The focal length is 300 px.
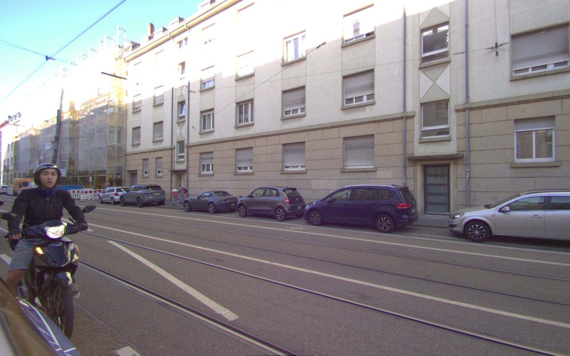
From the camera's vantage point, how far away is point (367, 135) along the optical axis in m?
15.0

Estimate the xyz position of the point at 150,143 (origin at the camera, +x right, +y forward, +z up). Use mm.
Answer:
(-12327, 28146, 3134)

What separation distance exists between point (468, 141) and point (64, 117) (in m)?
44.2

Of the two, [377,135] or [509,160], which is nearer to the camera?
[509,160]

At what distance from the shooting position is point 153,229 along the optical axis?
10.0 meters

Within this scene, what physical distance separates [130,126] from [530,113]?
1256 inches

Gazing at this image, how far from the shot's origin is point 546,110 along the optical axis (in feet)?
35.1

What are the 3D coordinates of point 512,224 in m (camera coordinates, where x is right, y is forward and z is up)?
(6.40, 8.16, -1.26)

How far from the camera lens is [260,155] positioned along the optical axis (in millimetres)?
19294

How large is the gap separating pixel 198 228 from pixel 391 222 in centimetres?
672

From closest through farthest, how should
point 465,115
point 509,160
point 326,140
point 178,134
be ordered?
point 509,160
point 465,115
point 326,140
point 178,134

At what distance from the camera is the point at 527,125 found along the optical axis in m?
11.2

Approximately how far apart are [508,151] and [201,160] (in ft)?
63.3

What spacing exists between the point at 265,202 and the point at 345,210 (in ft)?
13.8

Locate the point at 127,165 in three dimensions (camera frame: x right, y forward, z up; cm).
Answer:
(-1601, 3095, 111)

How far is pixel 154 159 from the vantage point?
2755 cm

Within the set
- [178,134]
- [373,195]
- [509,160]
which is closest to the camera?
[373,195]

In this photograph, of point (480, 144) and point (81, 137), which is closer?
point (480, 144)

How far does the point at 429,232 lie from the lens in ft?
33.7

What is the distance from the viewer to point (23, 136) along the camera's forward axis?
51.4 metres

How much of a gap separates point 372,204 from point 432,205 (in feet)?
15.5

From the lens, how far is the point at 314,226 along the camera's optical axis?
39.3 ft

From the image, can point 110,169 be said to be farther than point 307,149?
Yes
